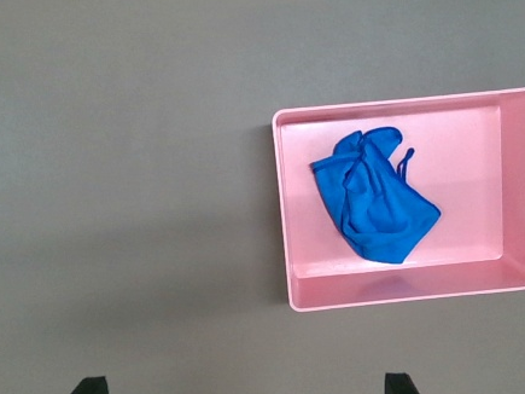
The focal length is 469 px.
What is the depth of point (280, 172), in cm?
54.5
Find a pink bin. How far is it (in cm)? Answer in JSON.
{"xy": [414, 288], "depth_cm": 60.3}
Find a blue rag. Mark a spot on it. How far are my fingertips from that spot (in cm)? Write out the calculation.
Where the fingertips would meet: at (246, 383), depth ≈ 16.4 cm
Blue rag: at (374, 203), depth ≈ 61.9 cm
Ahead = object depth - fingertip depth = 61.9 - 16.4 = 45.5 cm
Right of the fingertips ≈ 13.9 cm
Down from the fingertips ≈ -7.3 cm
Total distance = sqrt(ahead^2 + right^2 + down^2) = sqrt(45.5^2 + 13.9^2 + (-7.3)^2) = 48.1 cm
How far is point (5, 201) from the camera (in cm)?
64.3
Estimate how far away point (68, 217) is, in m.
0.647
